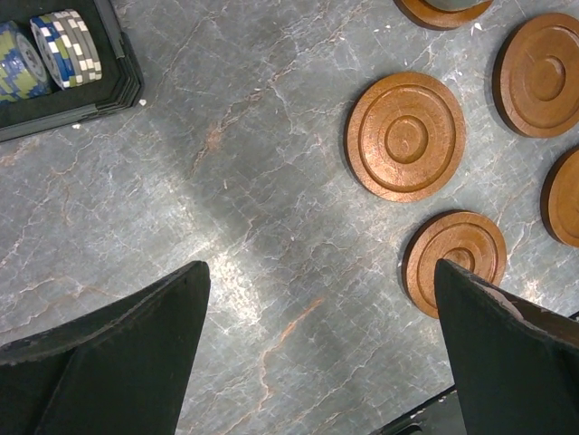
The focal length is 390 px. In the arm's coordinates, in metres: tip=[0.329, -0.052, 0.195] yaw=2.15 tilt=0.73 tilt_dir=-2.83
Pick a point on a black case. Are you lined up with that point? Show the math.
Black case: at (25, 109)
Where the gripper would land if lowered straight down: (271, 201)
Gap right in the picture ≈ -0.147 m
Gap up in the picture ≈ 0.069 m
Picture right, in the arm's axes = (cos(yaw), sin(yaw)) = (cos(2.15), sin(2.15)) = (-0.547, 0.837)
Picture up, in the arm's axes = (-sin(yaw), cos(yaw)) = (-0.837, -0.547)
Move = gap right × picture right + gap up × picture up = -0.147 × (-0.547, 0.837) + 0.069 × (-0.837, -0.547) = (0.023, -0.161) m
New position = tip + move = (0.329, -0.052) + (0.023, -0.161) = (0.352, -0.213) m
Length of the move = √(0.023² + (-0.161)²) = 0.163 m
Lined up (within 0.02 m)? 0.163 ≥ 0.02, so no
